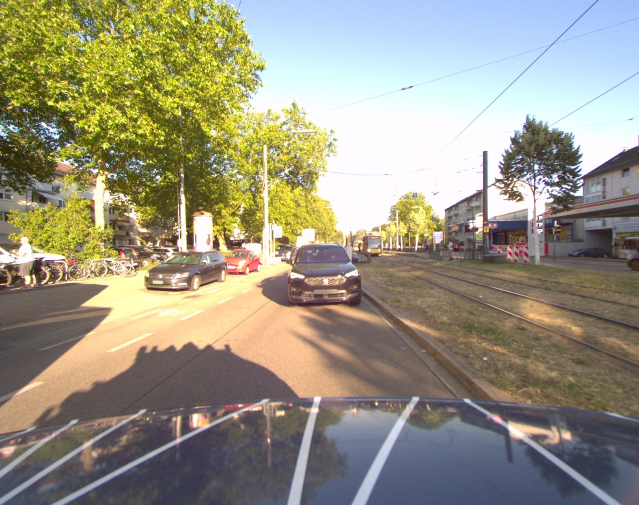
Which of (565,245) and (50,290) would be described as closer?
(50,290)

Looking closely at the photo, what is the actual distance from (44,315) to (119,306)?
1608 mm

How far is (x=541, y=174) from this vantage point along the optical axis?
14.6 metres

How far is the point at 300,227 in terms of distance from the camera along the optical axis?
58.9m

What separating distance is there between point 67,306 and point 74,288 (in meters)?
3.57

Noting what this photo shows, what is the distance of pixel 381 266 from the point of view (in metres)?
20.9

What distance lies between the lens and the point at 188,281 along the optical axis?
33.9 ft

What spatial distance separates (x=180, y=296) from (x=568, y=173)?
18446mm

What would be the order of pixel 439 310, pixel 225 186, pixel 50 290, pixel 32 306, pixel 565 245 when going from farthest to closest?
pixel 565 245 → pixel 225 186 → pixel 50 290 → pixel 32 306 → pixel 439 310

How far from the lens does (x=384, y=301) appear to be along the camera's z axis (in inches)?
309

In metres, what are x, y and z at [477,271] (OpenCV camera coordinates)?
(8.74, 1.07, 16.15)

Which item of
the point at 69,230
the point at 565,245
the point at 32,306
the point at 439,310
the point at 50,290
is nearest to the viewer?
the point at 439,310

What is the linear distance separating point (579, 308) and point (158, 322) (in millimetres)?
10151

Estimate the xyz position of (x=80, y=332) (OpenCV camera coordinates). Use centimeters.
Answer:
(-511, 170, 619)

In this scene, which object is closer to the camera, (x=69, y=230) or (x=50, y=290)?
(x=50, y=290)

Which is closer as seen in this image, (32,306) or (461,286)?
(32,306)

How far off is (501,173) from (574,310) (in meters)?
12.4

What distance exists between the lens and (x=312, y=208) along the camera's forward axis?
6289 centimetres

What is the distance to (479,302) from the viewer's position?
25.9ft

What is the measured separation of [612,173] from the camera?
131ft

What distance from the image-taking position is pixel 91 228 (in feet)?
48.5

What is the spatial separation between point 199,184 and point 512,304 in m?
25.3

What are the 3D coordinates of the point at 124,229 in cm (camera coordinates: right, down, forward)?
(-3708, -441, 5510)
